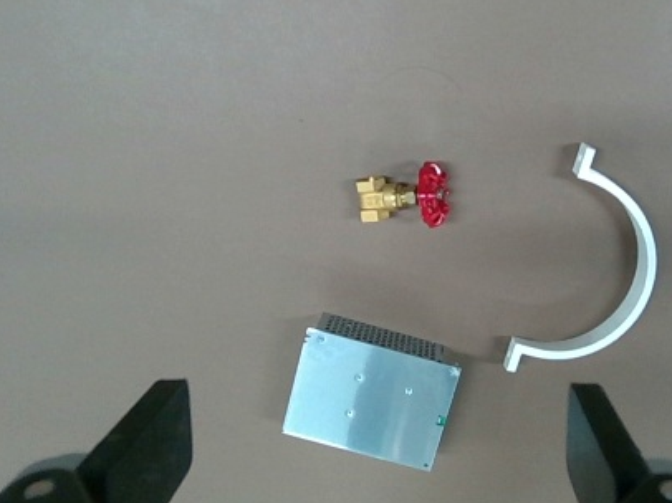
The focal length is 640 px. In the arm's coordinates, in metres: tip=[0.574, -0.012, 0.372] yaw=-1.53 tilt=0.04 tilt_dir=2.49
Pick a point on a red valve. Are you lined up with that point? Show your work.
Red valve: pixel (434, 192)
Spot straight below the gripper: (417, 205)
Gap right in the picture ~ 0.013 m
Gap up in the picture ~ 0.008 m
Picture right, in the arm's axes = (cos(yaw), sin(yaw)) = (cos(-1.53), sin(-1.53)) = (0.041, -0.999)
Picture up, in the arm's axes = (-sin(yaw), cos(yaw)) = (0.999, 0.041)
Move = gap right * picture right + gap up * picture up = 0.013 * (0.041, -0.999) + 0.008 * (0.999, 0.041) = (0.009, -0.013) m
Goal = tip + move = (0.574, -0.012) + (0.009, -0.013) = (0.583, -0.025) m
Distance to move = sqrt(0.009**2 + (-0.013)**2) = 0.016 m
Lined up (within 0.02 m)? 0.016 < 0.02, so yes
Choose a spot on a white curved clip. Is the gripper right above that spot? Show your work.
White curved clip: pixel (603, 335)
Spot straight below the gripper: (417, 205)
Gap right in the picture ~ 0.151 m
Gap up in the picture ~ -0.117 m
Picture right, in the arm's axes = (cos(yaw), sin(yaw)) = (cos(-1.53), sin(-1.53)) = (0.041, -0.999)
Picture up, in the arm's axes = (-sin(yaw), cos(yaw)) = (0.999, 0.041)
Move = gap right * picture right + gap up * picture up = 0.151 * (0.041, -0.999) + (-0.117) * (0.999, 0.041) = (-0.111, -0.156) m
Goal = tip + move = (0.574, -0.012) + (-0.111, -0.156) = (0.463, -0.168) m
Distance to move = sqrt((-0.111)**2 + (-0.156)**2) = 0.191 m
Lined up (within 0.02 m)? 0.191 >= 0.02, so no
